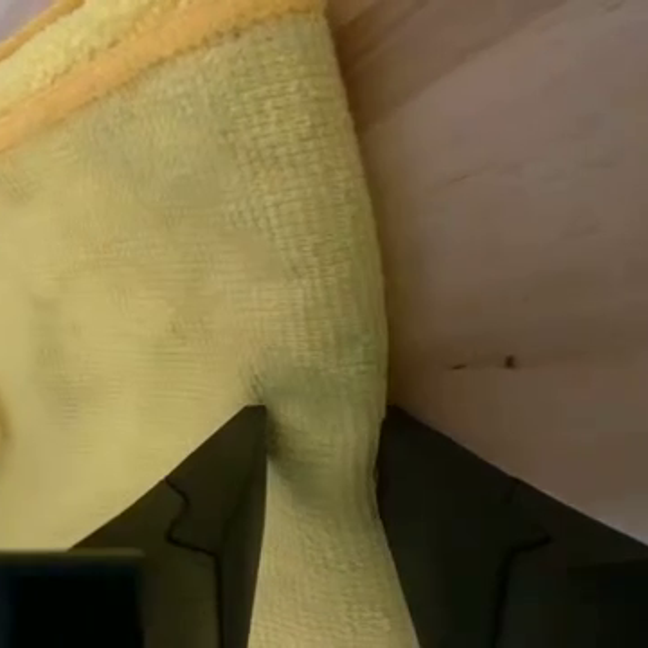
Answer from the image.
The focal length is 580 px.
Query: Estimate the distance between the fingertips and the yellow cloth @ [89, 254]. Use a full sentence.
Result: Measured at the fingertips, my distance to the yellow cloth @ [89, 254] is 6.4 cm.
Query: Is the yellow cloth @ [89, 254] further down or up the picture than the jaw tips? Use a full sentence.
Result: In the picture, the yellow cloth @ [89, 254] appears further up.
